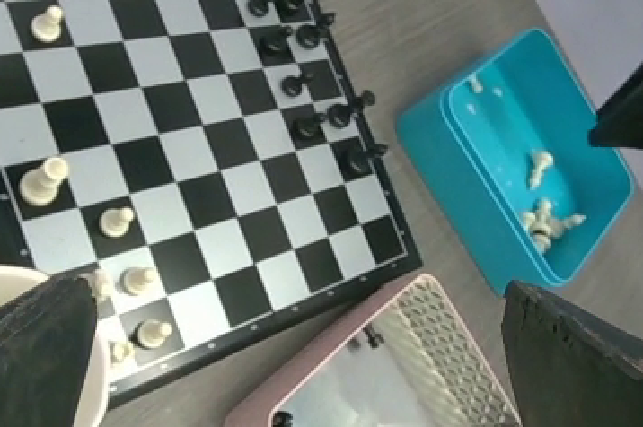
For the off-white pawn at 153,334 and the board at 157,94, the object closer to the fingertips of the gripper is the off-white pawn.
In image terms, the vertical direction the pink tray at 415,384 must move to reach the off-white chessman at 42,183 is up.
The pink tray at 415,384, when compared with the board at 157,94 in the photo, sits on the right.
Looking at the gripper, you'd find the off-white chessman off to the left in this shot.
